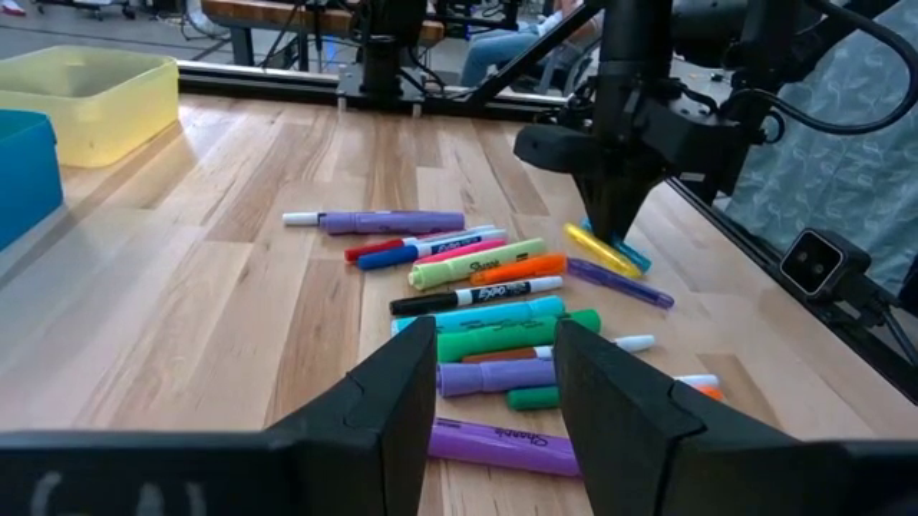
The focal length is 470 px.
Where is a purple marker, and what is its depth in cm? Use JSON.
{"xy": [464, 442], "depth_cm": 22.9}
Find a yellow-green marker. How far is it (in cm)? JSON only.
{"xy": [453, 270], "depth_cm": 35.6}
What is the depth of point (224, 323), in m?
0.295
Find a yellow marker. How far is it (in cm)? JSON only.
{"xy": [613, 260], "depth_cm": 40.3}
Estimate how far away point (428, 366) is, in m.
0.085
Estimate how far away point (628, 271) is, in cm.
39.5
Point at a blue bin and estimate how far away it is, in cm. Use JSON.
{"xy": [30, 172], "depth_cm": 34.3}
